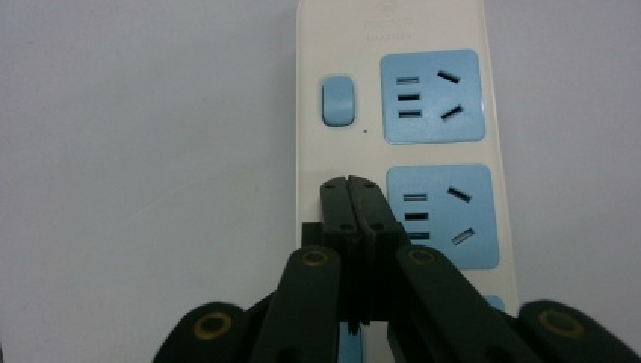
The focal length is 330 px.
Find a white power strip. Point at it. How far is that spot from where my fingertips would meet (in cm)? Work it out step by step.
Where the fingertips would meet: pixel (348, 203), depth ≈ 11.4 cm
White power strip: pixel (393, 136), depth ≈ 11.4 cm
Forward = object depth - fingertip depth = 11.4 - 11.4 = 0.0 cm
Right of the fingertips ≈ 1.6 cm
Down from the fingertips ≈ -2.3 cm
Straight-line distance = √(forward² + right² + down²) = √(0.0² + 1.6² + (-2.3)²) = 2.8 cm
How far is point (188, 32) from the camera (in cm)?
16.5
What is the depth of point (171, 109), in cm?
15.8
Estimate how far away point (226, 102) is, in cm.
15.6
